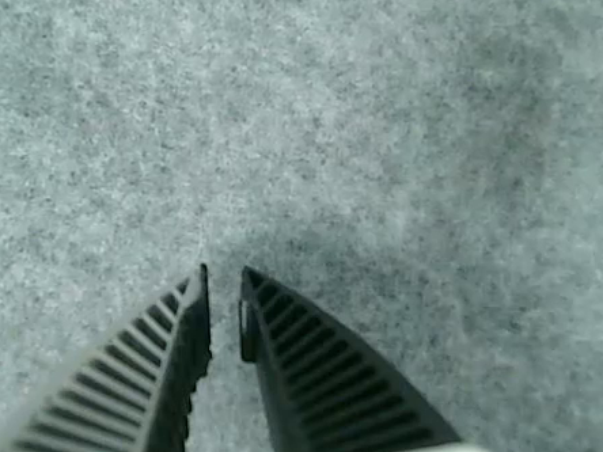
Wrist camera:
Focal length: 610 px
dist the point at (336, 124) to the point at (568, 449)? (in meters) 0.095
depth of the point at (594, 170)
(in meters) 0.153
Can you tell how far the point at (336, 124) is from the camera? (in meters) 0.147
Please tell me whether the point at (86, 53) or the point at (268, 314) is farther from the camera. point at (86, 53)
Estimate the distance that separates the point at (462, 53) and the point at (211, 265). (in meters) 0.080
Would you say the point at (462, 53) lies more than 0.27 metres from where the camera is? No
what depth is the point at (211, 265) at
(in meters) 0.143
